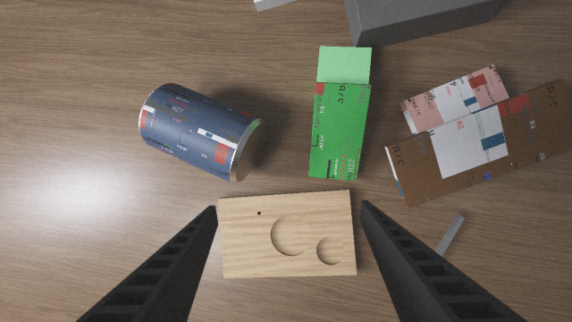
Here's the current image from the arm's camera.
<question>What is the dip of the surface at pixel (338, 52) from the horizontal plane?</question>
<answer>about 0 deg</answer>
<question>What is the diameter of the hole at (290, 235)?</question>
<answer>about 4.6 cm</answer>
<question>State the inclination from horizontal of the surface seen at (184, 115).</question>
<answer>about 14 deg</answer>
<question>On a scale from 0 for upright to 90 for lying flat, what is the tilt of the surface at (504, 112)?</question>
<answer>about 74 deg</answer>
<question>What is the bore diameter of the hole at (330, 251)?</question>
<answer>about 3.1 cm</answer>
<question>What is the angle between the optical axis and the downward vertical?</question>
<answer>about 8 deg</answer>
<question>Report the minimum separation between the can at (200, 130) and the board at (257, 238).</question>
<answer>about 2.2 cm</answer>
